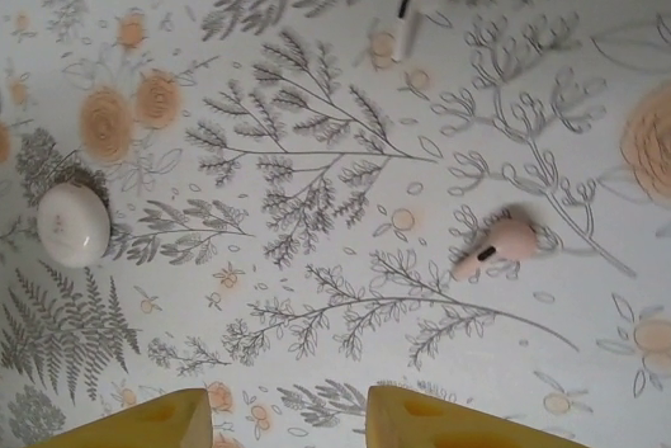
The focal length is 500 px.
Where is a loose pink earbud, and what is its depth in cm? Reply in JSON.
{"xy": [497, 241], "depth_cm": 18.1}
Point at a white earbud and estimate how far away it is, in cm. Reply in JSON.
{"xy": [406, 19], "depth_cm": 17.6}
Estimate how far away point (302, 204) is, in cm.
22.3
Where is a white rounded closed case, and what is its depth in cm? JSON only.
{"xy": [74, 225], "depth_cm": 27.3}
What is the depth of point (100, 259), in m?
0.298
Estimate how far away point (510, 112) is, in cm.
17.5
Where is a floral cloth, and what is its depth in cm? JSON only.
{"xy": [292, 170], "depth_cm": 22.3}
